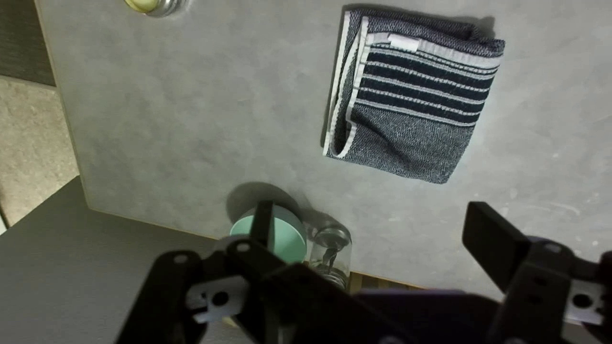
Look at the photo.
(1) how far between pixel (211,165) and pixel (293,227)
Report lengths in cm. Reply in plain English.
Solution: approx 20.5 cm
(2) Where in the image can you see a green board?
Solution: I can't find the green board in this picture.
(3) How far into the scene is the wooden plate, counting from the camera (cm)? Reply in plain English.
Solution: I can't see the wooden plate here.
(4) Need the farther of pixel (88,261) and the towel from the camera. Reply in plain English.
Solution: Pixel (88,261) is further away.
